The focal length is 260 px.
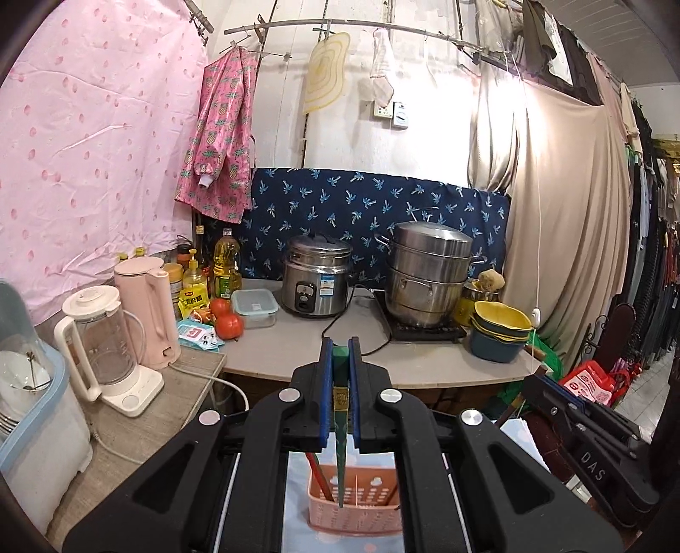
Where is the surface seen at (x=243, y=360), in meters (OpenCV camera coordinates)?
(-0.260, 0.227, 0.647)

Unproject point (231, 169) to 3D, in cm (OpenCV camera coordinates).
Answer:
(-42.3, -41.5, 89.4)

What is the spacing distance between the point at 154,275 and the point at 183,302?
34.4 cm

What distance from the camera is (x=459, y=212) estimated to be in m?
1.074

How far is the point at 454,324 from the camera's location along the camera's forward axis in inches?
34.75

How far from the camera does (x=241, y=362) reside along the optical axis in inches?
25.12

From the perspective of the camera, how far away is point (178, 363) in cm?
53.6

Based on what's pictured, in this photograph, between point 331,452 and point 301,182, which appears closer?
point 331,452

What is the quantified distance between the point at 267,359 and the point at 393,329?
40.8 centimetres

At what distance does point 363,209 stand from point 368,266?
0.886ft

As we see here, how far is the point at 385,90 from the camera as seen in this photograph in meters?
0.810

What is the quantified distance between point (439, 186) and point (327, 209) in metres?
0.507

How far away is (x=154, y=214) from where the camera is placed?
76.5 centimetres

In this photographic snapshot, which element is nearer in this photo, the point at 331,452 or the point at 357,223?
the point at 331,452

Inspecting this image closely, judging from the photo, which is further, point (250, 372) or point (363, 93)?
point (363, 93)

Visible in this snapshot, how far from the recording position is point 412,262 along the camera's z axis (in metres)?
0.788

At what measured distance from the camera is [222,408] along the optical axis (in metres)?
0.754

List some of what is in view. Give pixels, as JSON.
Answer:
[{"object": "pink basket", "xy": [355, 506]}, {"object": "green chopstick", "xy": [340, 426]}]
